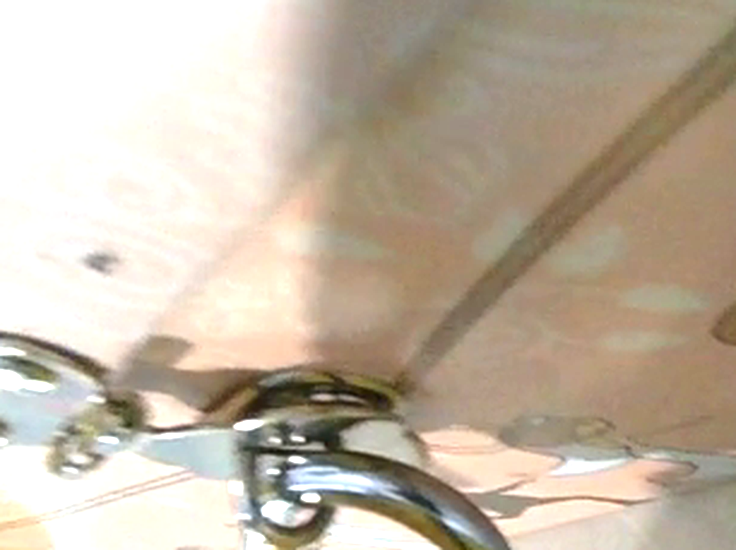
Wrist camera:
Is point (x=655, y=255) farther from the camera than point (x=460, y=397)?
no
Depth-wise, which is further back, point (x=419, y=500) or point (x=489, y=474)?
point (x=489, y=474)
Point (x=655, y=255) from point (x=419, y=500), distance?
3.2 centimetres
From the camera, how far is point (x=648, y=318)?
6.8 centimetres
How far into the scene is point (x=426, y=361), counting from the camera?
7.6 centimetres
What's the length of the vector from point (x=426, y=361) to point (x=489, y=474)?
3.4 centimetres
